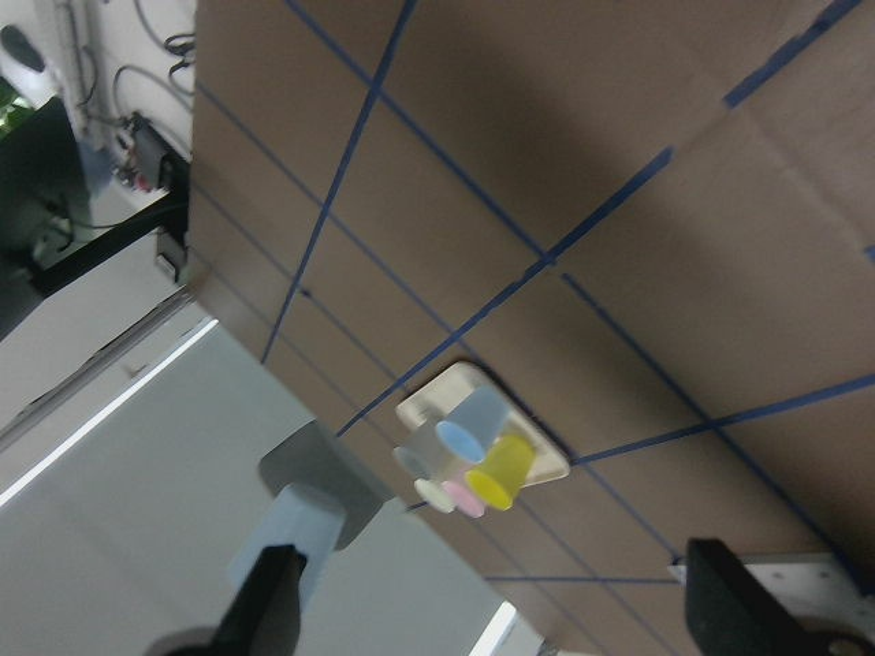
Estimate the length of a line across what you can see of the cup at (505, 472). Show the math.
Physical size ≈ 10.3 cm
Endpoints: (480, 498), (531, 446)
Size in the image = sqrt((531 - 480)^2 + (498 - 446)^2) = 73 px
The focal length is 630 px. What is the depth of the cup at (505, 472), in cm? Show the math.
Distance from the camera = focal length * physical size / size in the image = 630 * 10.3 / 73 = 88.9 cm
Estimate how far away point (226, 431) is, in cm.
224.4
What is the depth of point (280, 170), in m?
0.82
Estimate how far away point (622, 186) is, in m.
0.51
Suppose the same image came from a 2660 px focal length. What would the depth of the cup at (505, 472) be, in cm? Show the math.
Distance from the camera = focal length * physical size / size in the image = 2660 * 10.3 / 73 = 375.3 cm
